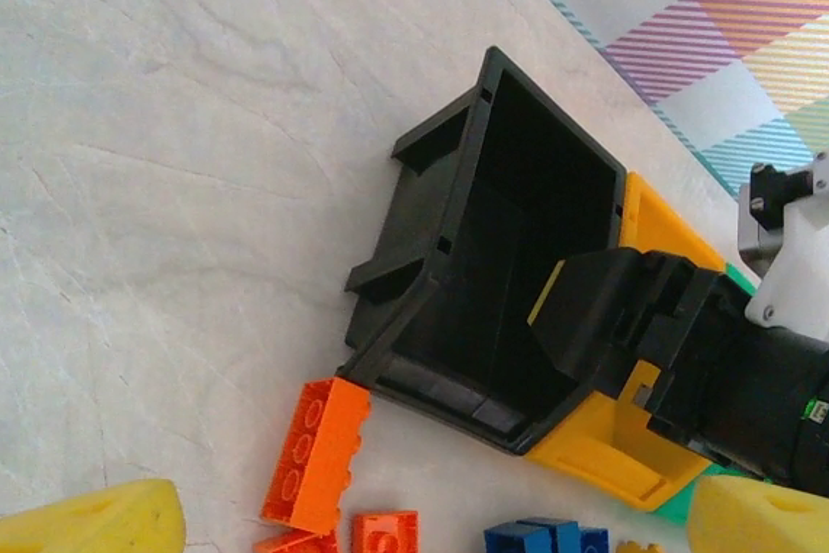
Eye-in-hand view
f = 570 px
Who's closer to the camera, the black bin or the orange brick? orange brick
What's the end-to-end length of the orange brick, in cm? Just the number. 6.4
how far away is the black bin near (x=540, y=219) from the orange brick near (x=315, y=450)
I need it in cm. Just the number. 22.3
